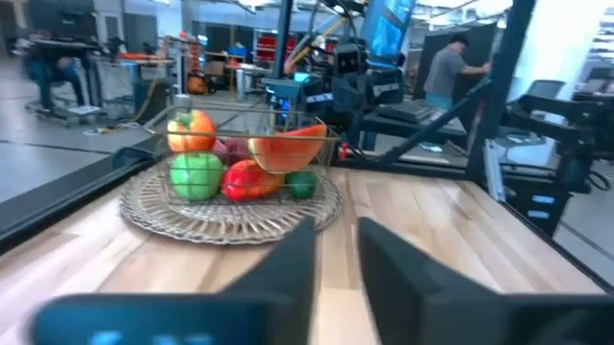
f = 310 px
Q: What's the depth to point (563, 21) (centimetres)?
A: Around 206.0 cm.
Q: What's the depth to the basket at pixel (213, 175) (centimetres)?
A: Around 39.7 cm.
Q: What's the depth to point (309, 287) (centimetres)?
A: Around 7.5 cm.
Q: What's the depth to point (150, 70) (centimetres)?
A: Around 292.3 cm.
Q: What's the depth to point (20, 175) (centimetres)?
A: Around 192.3 cm.
